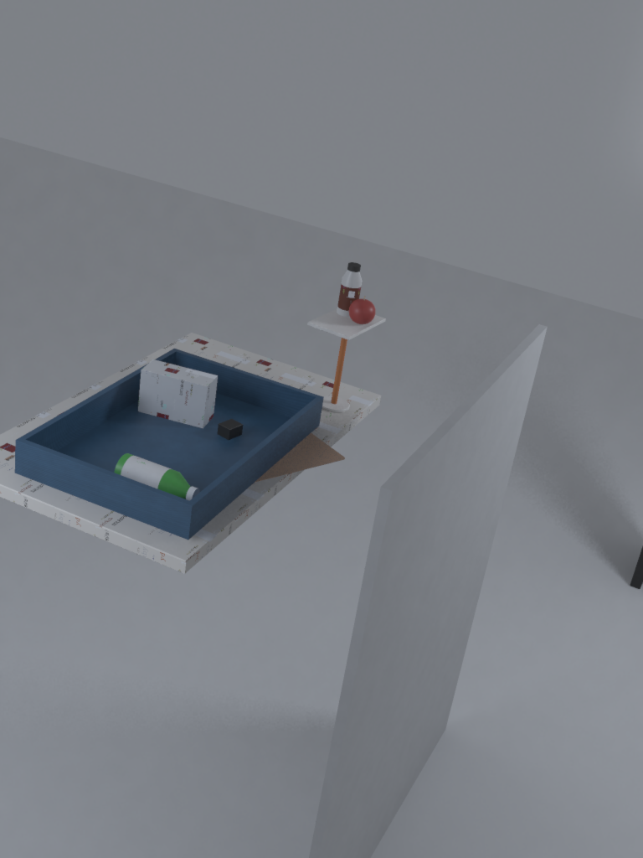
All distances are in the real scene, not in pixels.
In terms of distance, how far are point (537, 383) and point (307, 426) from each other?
3.087 metres

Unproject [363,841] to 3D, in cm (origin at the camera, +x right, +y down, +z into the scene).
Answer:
(9.5, 93.1, 251.4)

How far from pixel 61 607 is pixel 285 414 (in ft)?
3.796

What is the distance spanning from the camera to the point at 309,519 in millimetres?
3989

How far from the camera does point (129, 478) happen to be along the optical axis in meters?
2.115

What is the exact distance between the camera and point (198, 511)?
209.4 centimetres

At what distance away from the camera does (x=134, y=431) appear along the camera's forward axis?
2.435m

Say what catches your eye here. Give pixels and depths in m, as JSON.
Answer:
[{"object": "bottle", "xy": [349, 288], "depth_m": 2.590}]

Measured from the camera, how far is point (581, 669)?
3.436 meters

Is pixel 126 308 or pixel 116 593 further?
pixel 126 308

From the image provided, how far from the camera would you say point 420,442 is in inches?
183.26

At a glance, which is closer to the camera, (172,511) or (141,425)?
(172,511)

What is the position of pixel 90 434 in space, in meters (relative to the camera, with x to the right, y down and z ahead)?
(-0.498, 0.012, 2.396)

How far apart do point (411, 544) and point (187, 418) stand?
27.81 inches

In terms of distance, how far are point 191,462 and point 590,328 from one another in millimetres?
4294

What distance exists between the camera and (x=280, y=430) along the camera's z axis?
2383mm

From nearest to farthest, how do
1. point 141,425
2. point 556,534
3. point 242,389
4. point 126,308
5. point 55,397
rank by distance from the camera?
point 141,425, point 242,389, point 556,534, point 55,397, point 126,308

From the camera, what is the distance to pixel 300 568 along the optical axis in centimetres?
370.3
